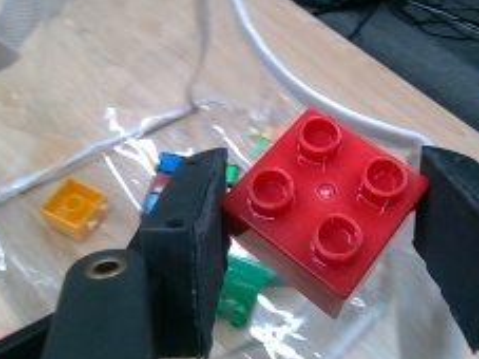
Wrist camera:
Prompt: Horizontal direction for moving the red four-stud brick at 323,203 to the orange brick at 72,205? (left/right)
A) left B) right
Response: A

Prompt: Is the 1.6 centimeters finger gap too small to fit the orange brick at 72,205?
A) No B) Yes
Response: B

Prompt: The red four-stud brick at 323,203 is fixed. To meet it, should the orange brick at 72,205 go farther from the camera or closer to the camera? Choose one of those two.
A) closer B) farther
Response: A

